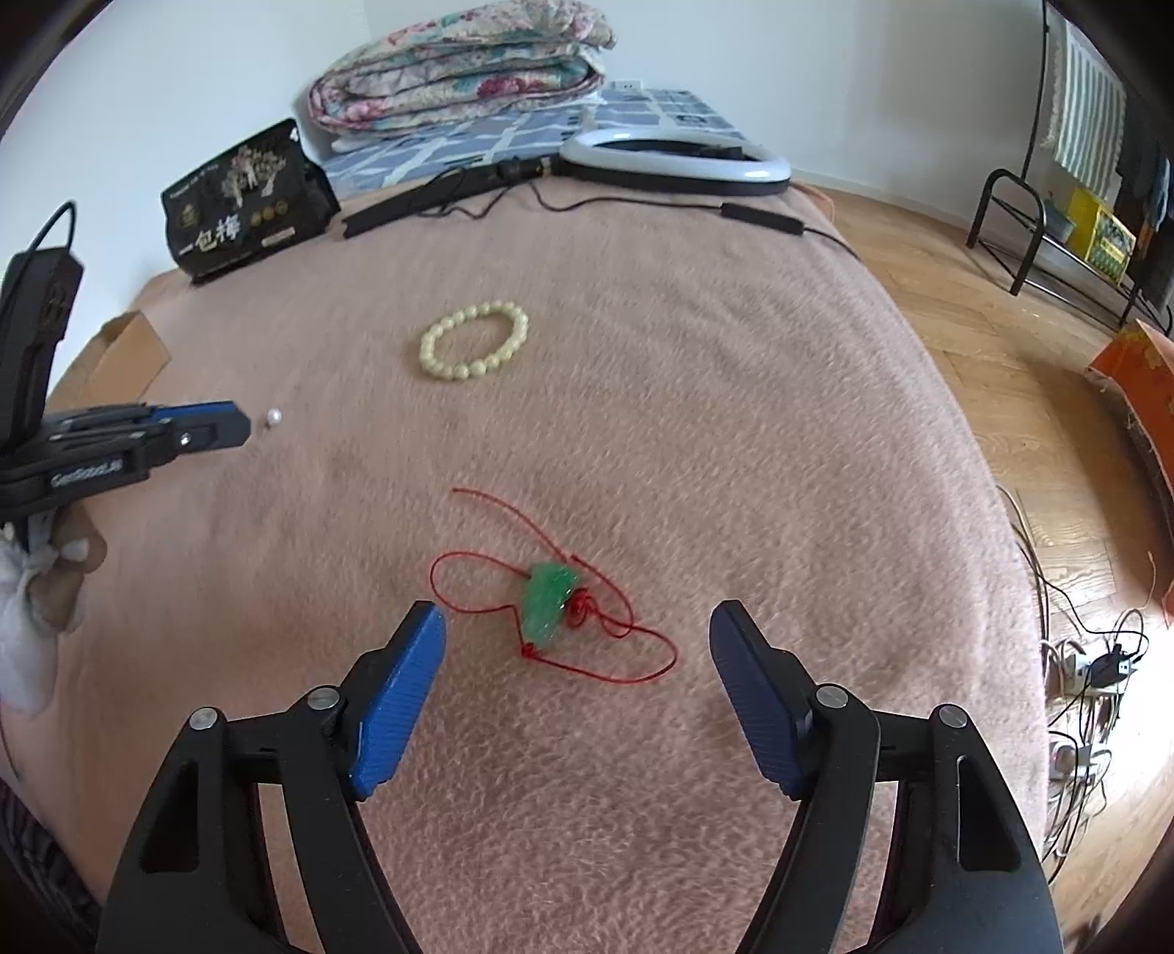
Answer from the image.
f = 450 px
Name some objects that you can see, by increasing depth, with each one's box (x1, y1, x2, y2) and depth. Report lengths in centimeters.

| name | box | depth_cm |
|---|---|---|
| green jade pendant | [521, 562, 580, 649] | 14.8 |
| white ring light | [560, 127, 792, 186] | 35.0 |

